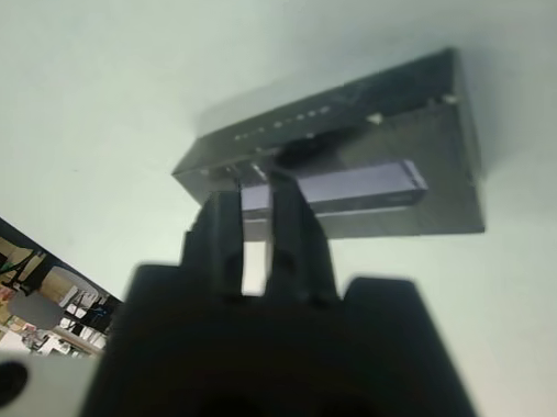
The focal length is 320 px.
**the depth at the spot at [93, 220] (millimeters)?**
292

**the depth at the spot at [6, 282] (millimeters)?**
1662

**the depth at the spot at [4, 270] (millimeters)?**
1753

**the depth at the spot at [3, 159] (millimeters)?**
256

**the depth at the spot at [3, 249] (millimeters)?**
1928

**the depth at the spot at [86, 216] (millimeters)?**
290

